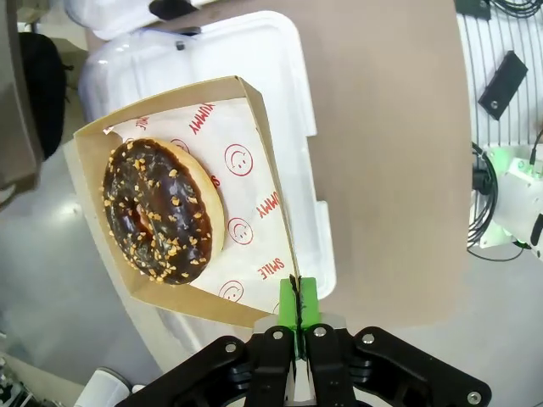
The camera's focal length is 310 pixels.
Q1. The surface at (x=85, y=369) and the surface at (x=324, y=224): distance? Reply in plain English.
A1. 3.24m or so.

Q2. I want to know how far the surface at (x=392, y=78) is from the camera. Reply in plain English.
A2. It's roughly 0.38m from the lens.

Q3. Is the surface at (x=35, y=194) farther from the camera than the surface at (x=324, y=224)? True or false?
A3. true

